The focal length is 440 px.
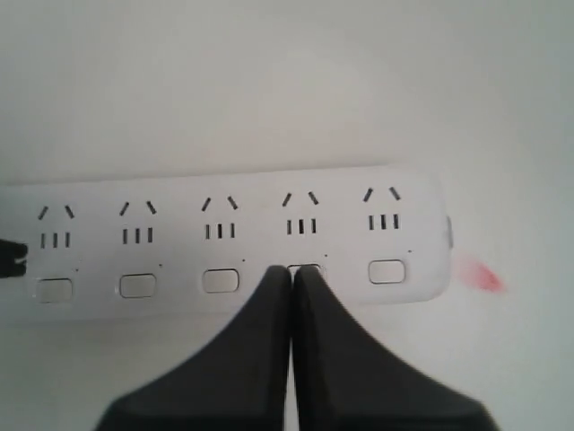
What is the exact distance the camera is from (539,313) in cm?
24.3

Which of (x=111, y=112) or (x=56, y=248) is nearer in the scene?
(x=56, y=248)

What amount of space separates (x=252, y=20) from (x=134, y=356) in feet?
0.67

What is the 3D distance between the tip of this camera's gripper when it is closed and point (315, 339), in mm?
43

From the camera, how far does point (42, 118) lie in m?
0.26

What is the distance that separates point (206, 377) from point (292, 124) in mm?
207

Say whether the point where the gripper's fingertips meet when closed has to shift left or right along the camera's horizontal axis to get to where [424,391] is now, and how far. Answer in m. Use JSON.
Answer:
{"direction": "right", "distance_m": 0.016}

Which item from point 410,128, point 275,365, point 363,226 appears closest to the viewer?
point 275,365

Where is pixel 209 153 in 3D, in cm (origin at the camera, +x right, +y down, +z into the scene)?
(-4.5, -2.6, 25.8)

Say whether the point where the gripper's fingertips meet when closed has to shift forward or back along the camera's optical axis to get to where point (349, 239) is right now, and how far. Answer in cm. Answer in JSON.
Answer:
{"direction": "forward", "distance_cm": 10.5}

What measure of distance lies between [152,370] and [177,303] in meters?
0.05

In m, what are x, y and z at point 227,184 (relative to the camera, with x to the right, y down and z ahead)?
(-0.031, -0.007, 0.234)

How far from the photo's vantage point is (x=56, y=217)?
232 mm

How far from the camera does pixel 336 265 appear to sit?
0.22 metres

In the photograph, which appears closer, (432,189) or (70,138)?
(432,189)

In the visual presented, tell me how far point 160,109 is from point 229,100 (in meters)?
0.04

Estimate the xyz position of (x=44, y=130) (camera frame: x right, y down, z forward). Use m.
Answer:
(-0.142, -0.039, 0.262)

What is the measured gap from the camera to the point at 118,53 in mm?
268

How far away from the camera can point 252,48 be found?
0.27 m

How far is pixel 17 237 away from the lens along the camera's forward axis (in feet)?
0.75

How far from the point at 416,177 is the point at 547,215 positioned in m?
0.08

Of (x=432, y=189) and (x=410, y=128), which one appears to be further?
(x=410, y=128)

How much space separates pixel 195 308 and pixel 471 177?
16.8 cm

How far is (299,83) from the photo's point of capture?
263 mm

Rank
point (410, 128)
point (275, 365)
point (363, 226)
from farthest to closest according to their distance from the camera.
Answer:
point (410, 128) > point (363, 226) > point (275, 365)

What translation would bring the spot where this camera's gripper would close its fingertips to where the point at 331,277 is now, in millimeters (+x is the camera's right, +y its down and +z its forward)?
(21, 7, 103)

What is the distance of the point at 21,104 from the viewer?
0.869 feet
